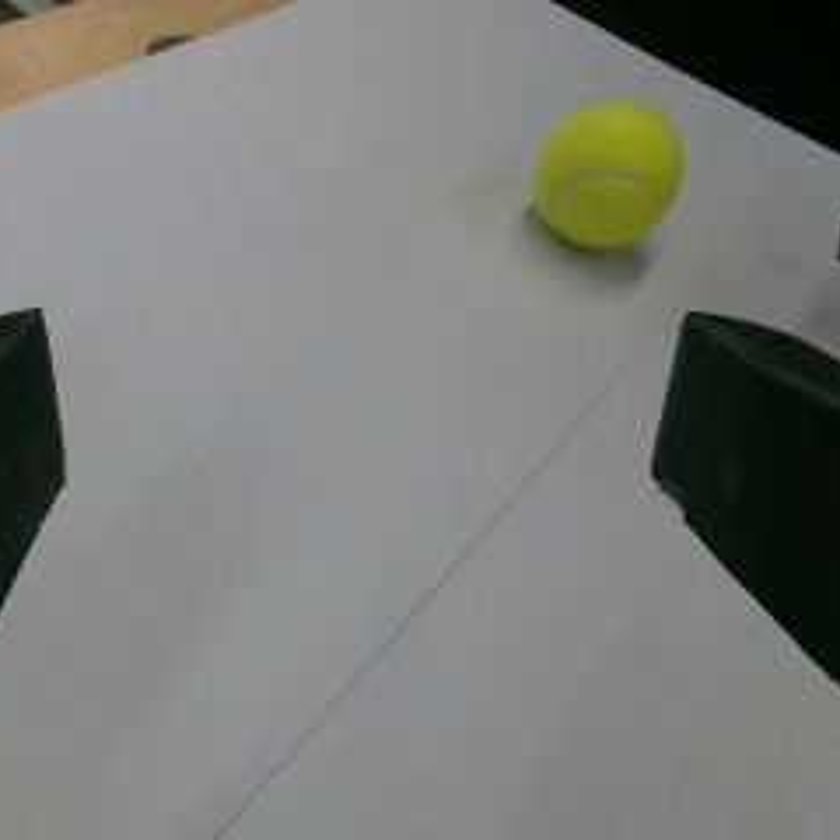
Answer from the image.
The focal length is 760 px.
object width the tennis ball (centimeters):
6.4
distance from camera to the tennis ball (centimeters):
33.3
